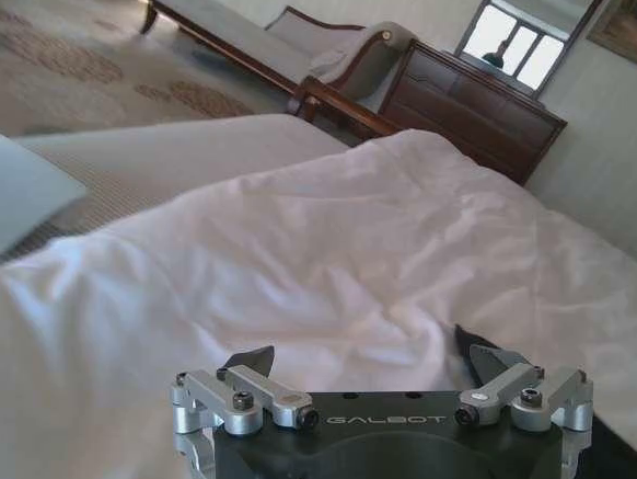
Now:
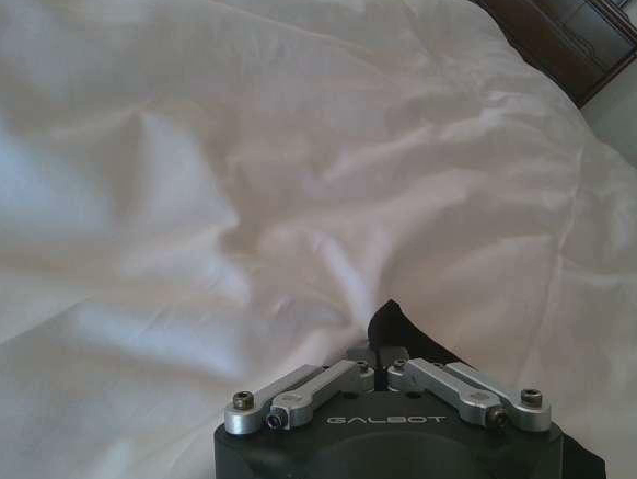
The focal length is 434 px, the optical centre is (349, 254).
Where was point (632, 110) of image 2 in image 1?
[570, 172]
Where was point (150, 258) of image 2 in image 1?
[357, 328]
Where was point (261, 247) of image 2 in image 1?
[394, 317]
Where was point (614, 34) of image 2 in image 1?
[537, 120]
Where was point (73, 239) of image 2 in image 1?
[328, 325]
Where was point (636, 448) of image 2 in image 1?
[609, 396]
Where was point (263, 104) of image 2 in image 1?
[358, 247]
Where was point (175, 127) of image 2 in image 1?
[336, 269]
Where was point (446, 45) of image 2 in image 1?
[422, 171]
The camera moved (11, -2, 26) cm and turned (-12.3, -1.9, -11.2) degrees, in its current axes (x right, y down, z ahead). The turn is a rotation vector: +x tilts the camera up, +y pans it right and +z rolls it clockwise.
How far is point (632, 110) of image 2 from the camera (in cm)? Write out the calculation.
In image 1: (570, 172)
Lens distortion: small
Corrected for the turn = (570, 172) rotated by (12.3, 1.9, 11.2) degrees = (624, 119)
Disparity in y = 119 - 110 = 9 px, too small to triangulate
Depth by eye: about 260.2 cm
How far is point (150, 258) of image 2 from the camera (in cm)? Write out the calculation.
In image 1: (357, 328)
Lens distortion: small
Corrected for the turn = (357, 328) rotated by (12.3, 1.9, 11.2) degrees = (366, 236)
Disparity in x = 366 - 150 = 216 px
Pixels from centre = 366 - 349 = 17 px
Depth = (focal length * move right - pixels from centre * move ahead) / disparity = (434 * 11 - 17 * 26) / 216 = (4774 - 442) / 216 = 4332 / 216 = 20.1 cm
